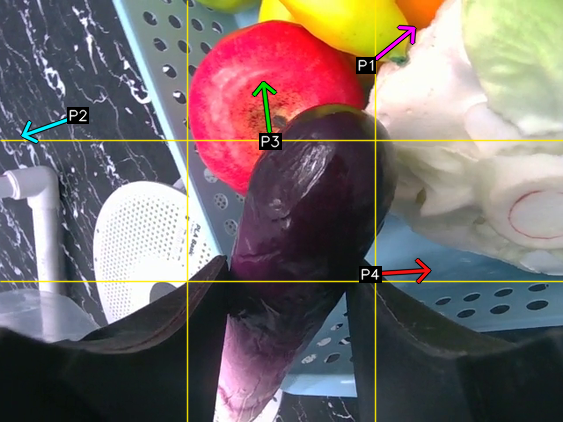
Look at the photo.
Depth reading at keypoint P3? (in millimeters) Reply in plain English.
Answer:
Keypoint P3 sits 141 mm from the camera.
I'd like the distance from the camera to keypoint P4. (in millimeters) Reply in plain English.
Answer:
From the viewpoint of this photo, keypoint P4 is 211 mm away.
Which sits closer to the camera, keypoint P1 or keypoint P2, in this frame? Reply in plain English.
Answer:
Between keypoint P2 and keypoint P1, the nearer to the camera turns out to be keypoint P1.
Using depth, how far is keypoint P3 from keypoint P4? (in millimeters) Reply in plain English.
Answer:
In the real scene, keypoint P3 and keypoint P4 are separated by 139 mm, point to point.
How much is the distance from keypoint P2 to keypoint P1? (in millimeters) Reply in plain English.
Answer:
The segment joining keypoint P2 and keypoint P1 has a length of 532 mm.
